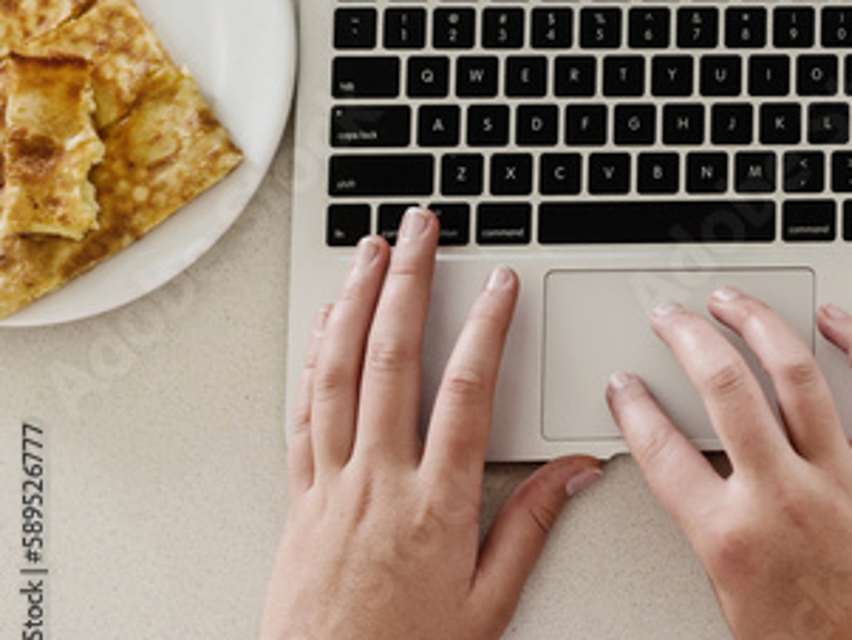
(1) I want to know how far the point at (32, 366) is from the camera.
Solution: Around 764 mm
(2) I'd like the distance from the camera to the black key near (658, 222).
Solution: Around 751 mm
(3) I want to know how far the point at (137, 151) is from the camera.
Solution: Around 751 mm
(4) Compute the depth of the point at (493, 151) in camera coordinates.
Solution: Around 750 mm
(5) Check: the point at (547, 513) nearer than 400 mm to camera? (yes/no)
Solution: No
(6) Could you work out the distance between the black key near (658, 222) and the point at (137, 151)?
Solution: Around 206 mm
